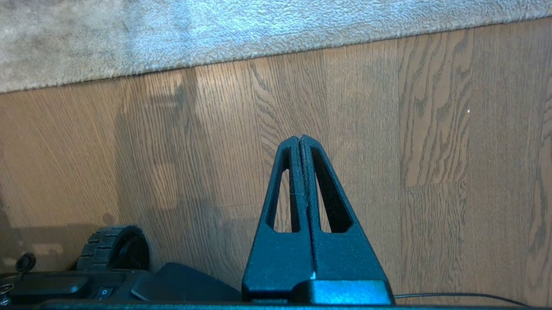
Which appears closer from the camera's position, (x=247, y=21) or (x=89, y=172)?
(x=247, y=21)

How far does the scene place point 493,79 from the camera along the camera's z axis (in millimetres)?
473

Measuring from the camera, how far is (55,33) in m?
0.466

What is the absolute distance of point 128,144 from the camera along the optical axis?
52.5 cm

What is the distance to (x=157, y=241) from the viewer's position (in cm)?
57.8

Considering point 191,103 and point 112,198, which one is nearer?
point 191,103

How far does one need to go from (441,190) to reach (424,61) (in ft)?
0.794

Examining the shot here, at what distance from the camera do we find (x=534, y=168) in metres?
0.519

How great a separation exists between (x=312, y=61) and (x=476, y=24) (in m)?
0.268

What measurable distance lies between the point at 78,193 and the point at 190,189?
9.04 inches

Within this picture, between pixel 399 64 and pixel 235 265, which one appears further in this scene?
pixel 235 265

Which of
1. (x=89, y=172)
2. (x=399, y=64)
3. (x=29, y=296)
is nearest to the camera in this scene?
(x=29, y=296)

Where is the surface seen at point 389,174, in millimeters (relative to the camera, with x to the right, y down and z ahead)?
(210, 29, 520)

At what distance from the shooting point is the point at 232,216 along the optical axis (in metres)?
0.556

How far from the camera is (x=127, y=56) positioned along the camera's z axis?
1.551ft

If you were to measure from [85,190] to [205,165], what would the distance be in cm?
25.1

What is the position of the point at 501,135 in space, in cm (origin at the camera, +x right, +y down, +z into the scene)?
(40.6, -4.3, 50.1)

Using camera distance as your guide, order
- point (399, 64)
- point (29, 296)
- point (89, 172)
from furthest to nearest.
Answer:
point (89, 172), point (399, 64), point (29, 296)

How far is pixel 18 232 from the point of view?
22.93 inches

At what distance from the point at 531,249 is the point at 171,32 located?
803 mm

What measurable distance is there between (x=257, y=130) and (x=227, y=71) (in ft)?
0.376

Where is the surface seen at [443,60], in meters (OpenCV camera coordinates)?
(0.281, -0.166, 0.466)

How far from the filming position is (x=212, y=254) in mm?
581
